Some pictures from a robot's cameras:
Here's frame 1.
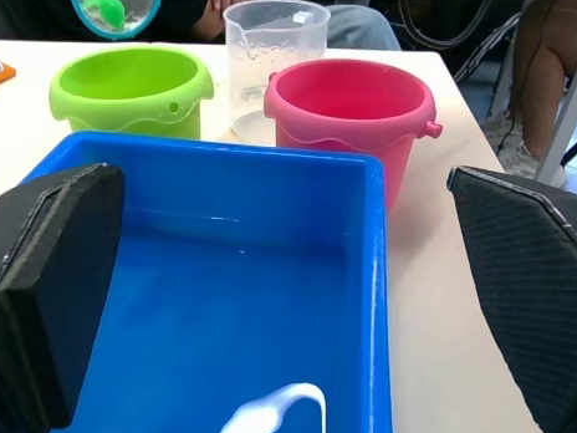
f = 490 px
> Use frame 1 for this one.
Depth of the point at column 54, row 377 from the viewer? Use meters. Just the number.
0.063
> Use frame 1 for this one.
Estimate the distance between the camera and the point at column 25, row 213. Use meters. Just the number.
0.066
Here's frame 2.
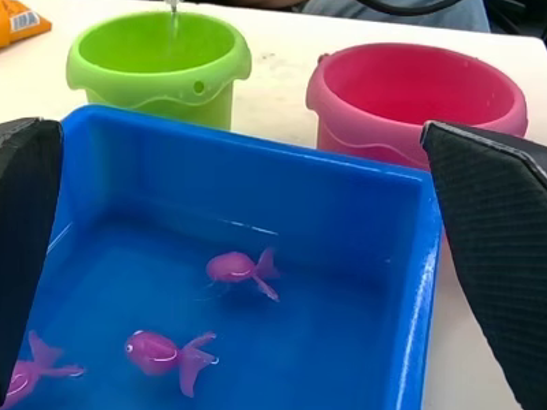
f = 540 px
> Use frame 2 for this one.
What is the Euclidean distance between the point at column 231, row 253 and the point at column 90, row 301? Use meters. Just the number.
0.081
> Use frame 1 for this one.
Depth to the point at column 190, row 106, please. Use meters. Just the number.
0.359
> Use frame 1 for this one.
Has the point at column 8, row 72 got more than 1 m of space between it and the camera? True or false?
false
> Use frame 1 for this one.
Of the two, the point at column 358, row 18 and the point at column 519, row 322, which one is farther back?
point at column 358, row 18
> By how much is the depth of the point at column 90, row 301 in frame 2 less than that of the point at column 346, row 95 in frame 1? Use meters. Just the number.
0.146
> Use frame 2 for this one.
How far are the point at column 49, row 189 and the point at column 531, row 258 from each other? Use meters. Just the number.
0.072
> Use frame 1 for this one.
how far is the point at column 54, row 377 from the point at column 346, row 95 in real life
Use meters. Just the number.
0.388
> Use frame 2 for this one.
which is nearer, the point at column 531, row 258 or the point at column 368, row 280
point at column 531, row 258
